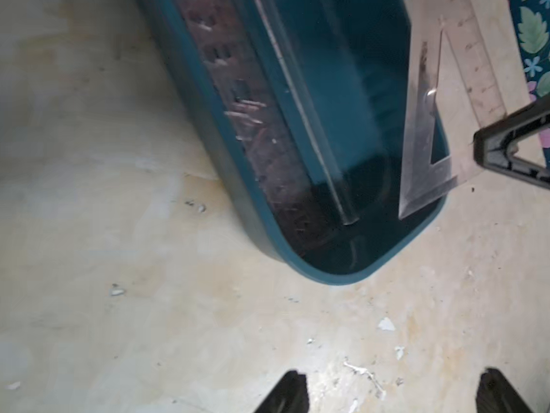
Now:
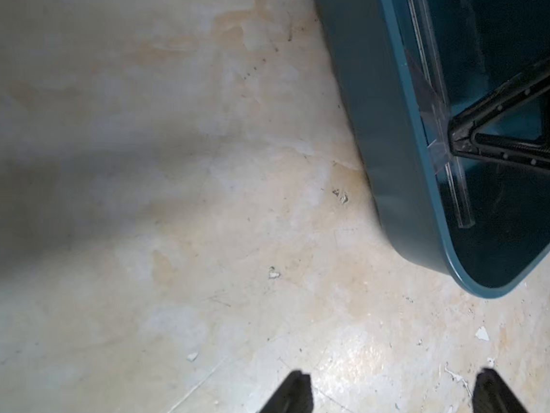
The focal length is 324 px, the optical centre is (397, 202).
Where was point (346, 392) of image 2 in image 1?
[221, 401]
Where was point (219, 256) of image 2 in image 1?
[43, 279]
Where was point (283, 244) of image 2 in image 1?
[126, 260]
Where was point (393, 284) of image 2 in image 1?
[271, 287]
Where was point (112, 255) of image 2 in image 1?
out of view
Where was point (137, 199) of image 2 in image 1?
out of view
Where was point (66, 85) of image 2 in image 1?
out of view
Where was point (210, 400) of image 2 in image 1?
out of view
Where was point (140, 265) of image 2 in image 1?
out of view
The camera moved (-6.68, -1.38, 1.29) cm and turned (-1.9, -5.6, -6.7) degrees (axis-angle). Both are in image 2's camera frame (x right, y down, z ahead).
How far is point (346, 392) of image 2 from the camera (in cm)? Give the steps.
Match in image 1: (221, 401)
Lens distortion: small, but non-square pixels can throw off triangulation
Depth by eye ≈ 19.3 cm
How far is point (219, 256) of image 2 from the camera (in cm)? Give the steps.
Match in image 1: (43, 279)
Lens distortion: small
Without the rotation = (43, 279) rotated by (1.9, 5.6, 6.7) degrees = (102, 225)
Disparity in x = 102 − 219 = -117 px
Pixels from centre = 102 − 397 = -295 px
Depth = (focal length × move right − pixels from centre × move ahead) / disparity = (324 × (-6.68) − (-295) × 1.29) / (-117) = (-2164.32 − (-380.55)) / (-117) = -1783.77 / (-117) = 15.2 cm
